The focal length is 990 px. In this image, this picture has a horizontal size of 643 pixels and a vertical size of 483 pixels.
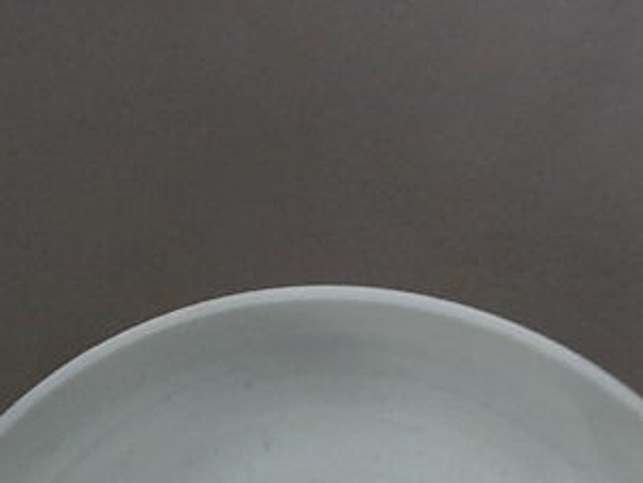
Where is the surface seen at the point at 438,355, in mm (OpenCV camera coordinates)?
(25, 24, 209)

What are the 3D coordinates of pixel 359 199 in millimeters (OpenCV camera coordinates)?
(9, -10, 233)

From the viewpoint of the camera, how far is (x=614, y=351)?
0.734ft

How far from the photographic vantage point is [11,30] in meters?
0.25

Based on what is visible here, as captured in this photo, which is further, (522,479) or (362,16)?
(362,16)

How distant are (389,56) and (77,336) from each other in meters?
0.10

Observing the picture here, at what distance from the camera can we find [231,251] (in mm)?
235

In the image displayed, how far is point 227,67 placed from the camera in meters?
0.24

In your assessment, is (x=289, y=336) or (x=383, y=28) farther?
(x=383, y=28)

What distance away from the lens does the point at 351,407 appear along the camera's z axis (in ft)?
0.73

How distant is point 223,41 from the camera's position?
9.46 inches

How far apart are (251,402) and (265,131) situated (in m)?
0.06

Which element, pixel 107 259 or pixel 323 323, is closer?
pixel 323 323

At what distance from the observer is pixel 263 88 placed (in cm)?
23.8

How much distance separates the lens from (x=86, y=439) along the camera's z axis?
8.63 inches

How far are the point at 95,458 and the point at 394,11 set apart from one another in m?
0.12

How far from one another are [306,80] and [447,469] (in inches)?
3.81

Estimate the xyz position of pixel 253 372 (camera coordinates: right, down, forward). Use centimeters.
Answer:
(-1.5, 2.9, 22.0)

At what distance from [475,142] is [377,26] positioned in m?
0.04

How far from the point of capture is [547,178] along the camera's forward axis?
0.752 ft

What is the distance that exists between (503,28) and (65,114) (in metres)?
0.11
